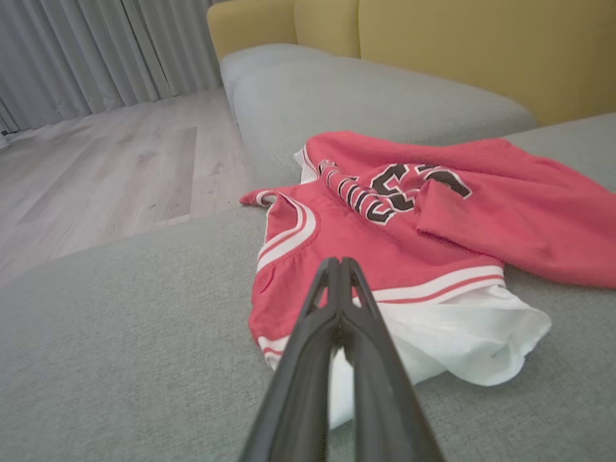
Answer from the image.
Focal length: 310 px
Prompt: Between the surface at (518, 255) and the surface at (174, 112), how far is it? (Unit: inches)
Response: A straight line from the surface at (174, 112) to the surface at (518, 255) would be 109.8 in long.

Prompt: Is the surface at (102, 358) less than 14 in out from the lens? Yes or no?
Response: yes

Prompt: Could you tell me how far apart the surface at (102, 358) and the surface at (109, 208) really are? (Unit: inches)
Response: The 3D distance between the surface at (102, 358) and the surface at (109, 208) comes to 50.4 in.

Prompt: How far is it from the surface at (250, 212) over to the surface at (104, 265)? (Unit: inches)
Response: Measured point to point, the surface at (250, 212) and the surface at (104, 265) are 5.8 in apart.

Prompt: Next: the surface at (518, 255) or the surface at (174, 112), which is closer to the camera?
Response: Checking the surface at (518, 255) against the surface at (174, 112), the one with less depth is the surface at (518, 255).

